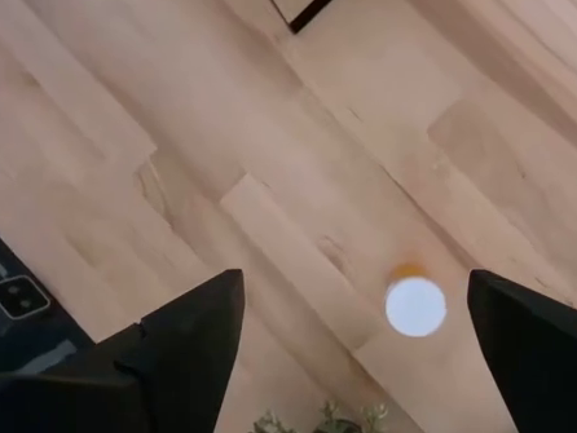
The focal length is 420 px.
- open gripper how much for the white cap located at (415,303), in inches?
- ~1.7 inches
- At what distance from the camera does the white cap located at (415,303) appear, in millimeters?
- ~312 millimeters
